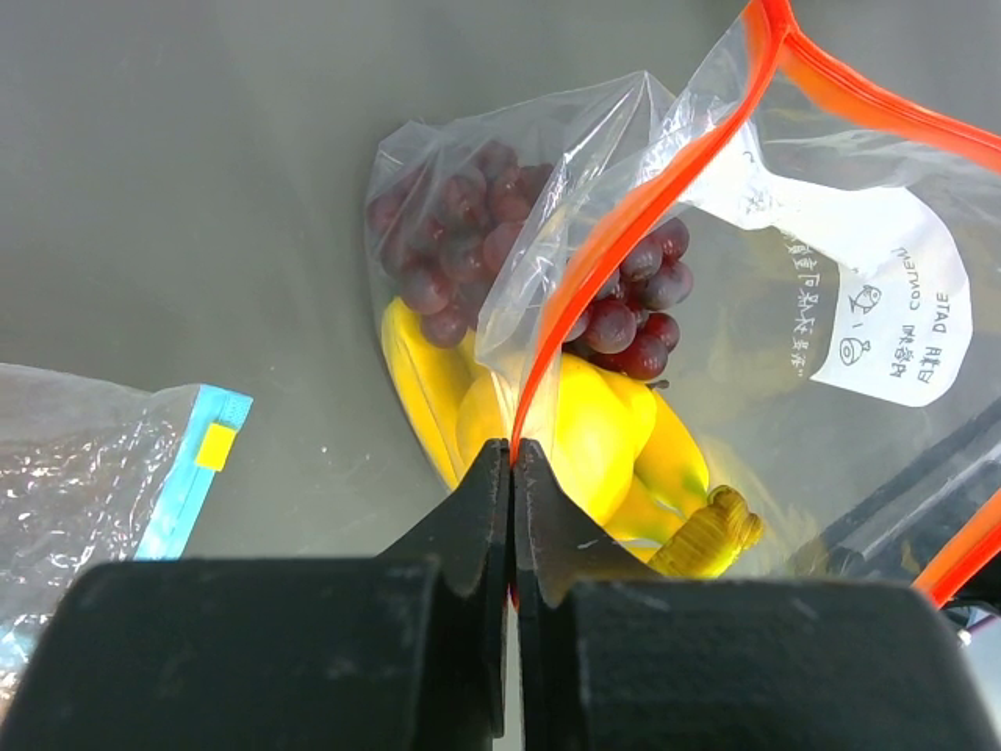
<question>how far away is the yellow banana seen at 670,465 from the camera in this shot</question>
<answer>About 10.7 in from the camera.</answer>
